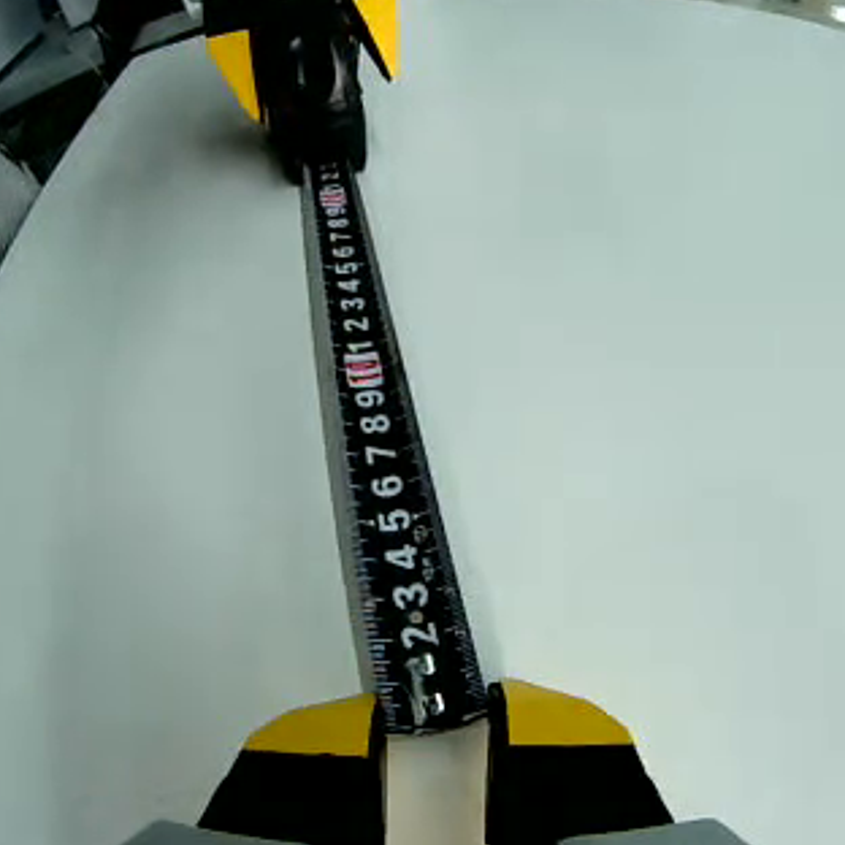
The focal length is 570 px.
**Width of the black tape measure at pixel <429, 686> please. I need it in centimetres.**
2.3 cm

